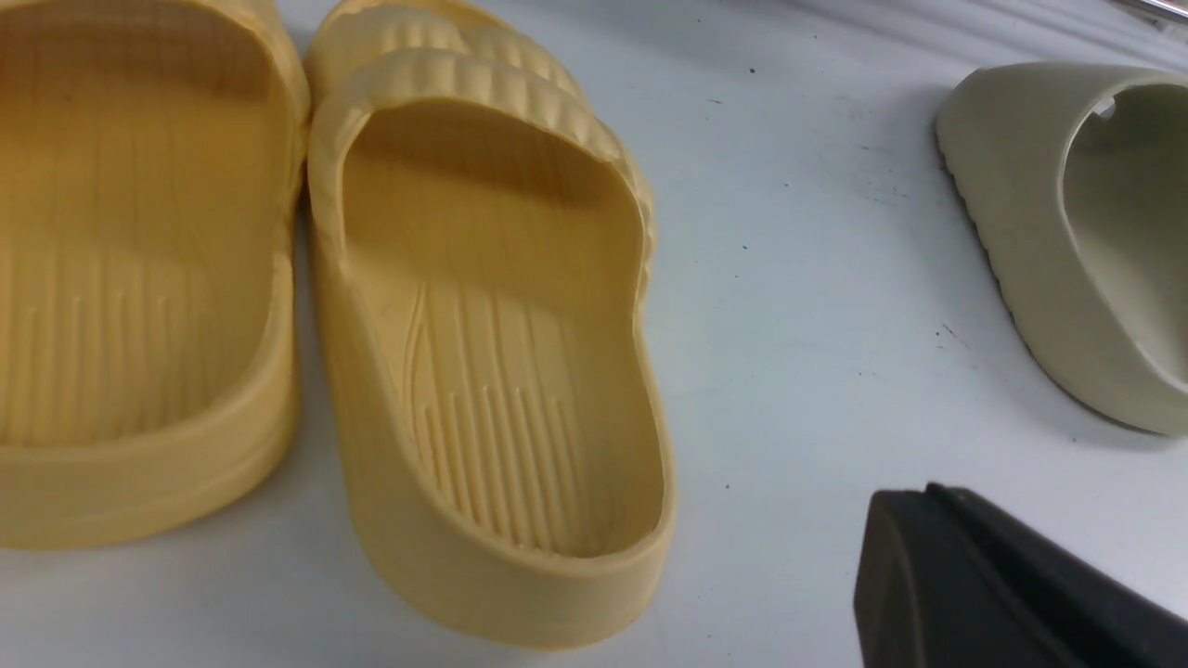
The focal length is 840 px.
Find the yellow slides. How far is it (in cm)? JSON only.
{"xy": [483, 335], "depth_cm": 23.8}
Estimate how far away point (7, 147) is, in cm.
22.0
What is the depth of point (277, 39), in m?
0.21
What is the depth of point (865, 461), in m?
0.27
